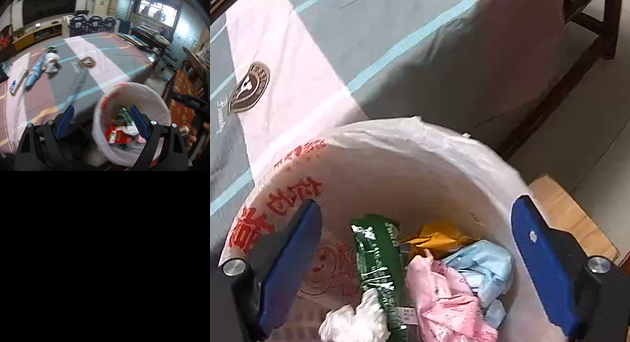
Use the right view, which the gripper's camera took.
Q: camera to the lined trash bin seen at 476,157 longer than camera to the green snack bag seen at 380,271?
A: nope
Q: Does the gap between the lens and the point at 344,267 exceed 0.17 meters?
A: yep
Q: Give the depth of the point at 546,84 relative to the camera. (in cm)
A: Close to 39.9 centimeters.
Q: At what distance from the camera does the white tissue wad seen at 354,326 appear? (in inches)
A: The white tissue wad seen at 354,326 sits about 9.9 inches away.
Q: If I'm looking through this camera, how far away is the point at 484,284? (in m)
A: Somewhere near 0.274 meters.
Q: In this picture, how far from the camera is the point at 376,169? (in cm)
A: Close to 27.4 centimeters.
